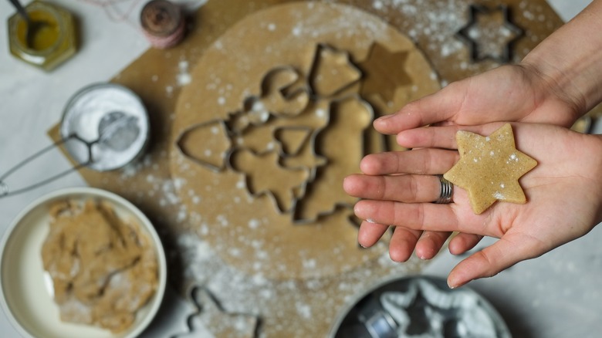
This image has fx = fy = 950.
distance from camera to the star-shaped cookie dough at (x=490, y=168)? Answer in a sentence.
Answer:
It's about 73.4 centimeters away.
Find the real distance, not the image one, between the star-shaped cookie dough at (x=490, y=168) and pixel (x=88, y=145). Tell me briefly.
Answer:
Straight line: 37.5 centimeters.
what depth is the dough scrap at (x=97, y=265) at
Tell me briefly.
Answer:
86.7 centimeters or so.
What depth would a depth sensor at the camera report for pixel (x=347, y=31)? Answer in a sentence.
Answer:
Its depth is about 92.1 centimeters.
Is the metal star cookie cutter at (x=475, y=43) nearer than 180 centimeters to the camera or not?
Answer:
Yes
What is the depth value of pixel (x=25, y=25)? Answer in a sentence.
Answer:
It's about 90.3 centimeters away.
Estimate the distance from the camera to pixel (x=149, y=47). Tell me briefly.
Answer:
Somewhere near 92.2 centimeters.
